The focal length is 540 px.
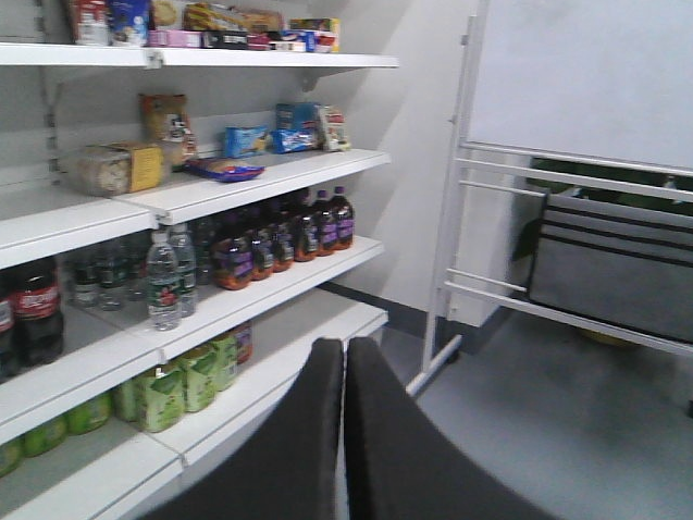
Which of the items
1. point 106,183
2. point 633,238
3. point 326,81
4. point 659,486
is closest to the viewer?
point 106,183

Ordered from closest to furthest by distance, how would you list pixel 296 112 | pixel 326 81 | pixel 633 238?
pixel 633 238
pixel 296 112
pixel 326 81

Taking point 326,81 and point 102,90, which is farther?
point 326,81

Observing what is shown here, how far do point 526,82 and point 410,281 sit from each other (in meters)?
0.950

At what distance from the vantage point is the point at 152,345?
1138mm

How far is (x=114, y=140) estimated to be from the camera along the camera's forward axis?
4.299 ft

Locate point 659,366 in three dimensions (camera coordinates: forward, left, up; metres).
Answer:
(2.076, -1.181, -0.400)

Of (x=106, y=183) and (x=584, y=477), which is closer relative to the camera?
(x=106, y=183)

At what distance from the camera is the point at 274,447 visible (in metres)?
0.076

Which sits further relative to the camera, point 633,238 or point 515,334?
point 515,334

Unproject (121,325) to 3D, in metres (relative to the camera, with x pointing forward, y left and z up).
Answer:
(1.215, 0.500, -0.146)

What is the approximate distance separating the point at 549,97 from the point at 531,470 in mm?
984

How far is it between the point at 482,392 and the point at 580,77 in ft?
3.392

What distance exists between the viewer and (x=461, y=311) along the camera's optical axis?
2019 millimetres

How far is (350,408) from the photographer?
0.099 metres

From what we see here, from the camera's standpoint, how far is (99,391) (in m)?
1.035

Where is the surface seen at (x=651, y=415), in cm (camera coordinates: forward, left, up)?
(178.1, -98.3, -50.0)

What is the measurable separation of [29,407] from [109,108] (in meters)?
0.696

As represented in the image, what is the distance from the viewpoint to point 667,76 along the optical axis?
116.6 cm

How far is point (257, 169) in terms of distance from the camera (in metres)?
1.293

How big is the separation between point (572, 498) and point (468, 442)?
29.5 centimetres

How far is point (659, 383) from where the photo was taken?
196.6cm

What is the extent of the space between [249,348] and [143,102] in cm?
71.4
